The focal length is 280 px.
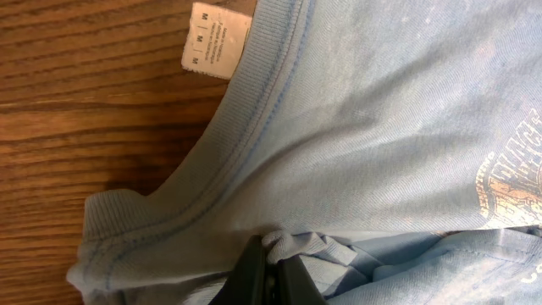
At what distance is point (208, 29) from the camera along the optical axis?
0.11 metres

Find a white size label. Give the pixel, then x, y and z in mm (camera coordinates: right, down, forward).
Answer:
(214, 40), at (-23, -46, 111)

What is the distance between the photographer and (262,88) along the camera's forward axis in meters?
0.12

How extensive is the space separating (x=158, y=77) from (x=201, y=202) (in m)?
0.06

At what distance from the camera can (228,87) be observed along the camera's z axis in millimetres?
115

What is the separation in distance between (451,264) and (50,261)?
0.19 metres

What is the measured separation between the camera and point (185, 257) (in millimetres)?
118

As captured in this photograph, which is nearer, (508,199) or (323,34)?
(323,34)

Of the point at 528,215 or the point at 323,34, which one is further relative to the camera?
the point at 528,215

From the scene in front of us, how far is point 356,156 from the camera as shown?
12.5 centimetres

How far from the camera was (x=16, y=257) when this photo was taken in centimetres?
12.4

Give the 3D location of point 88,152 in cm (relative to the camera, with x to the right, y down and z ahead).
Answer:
(-7.8, 0.0, 11.7)

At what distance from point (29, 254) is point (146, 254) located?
0.185ft

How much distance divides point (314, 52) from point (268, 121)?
0.04 meters

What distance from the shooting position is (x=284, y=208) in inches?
4.72

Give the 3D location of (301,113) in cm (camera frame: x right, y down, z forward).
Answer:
(1.3, -1.7, 11.9)

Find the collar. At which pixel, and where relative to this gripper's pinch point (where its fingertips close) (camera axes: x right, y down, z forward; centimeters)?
(229, 127), offset (-1.7, -4.5, 2.1)

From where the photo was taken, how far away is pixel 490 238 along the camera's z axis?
136 mm
